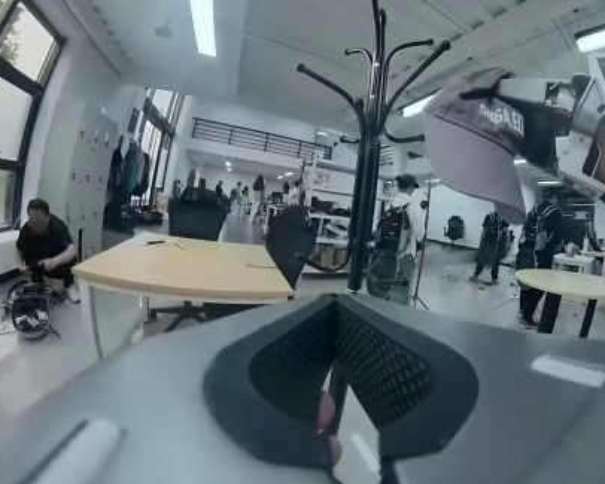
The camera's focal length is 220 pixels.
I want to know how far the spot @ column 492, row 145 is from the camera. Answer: Judging by eye, the spot @ column 492, row 145 is 17 cm from the camera.
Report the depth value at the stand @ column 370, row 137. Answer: From the viewpoint of this photo, the stand @ column 370, row 137 is 44 cm away.
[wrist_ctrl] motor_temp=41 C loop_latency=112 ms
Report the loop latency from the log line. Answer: The loop latency is 112 ms.
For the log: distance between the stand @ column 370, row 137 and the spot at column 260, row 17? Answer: The straight-line distance between the stand @ column 370, row 137 and the spot at column 260, row 17 is 216 cm.
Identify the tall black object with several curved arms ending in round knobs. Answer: It is a coat rack.
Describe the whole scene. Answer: A bright indoor workspace has a black coat rack near the camera, with a grey cap held up beside its arms by a mechanical gripper. Behind it are light wooden tables, dark office chairs, lockers and shelves. Several people are standing around the room, and one is crouching on the left near a bag.
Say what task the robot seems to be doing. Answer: Handling a cap at a coat rack
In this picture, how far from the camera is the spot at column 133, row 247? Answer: In camera coordinates, the spot at column 133, row 247 has a depth of 120 cm.
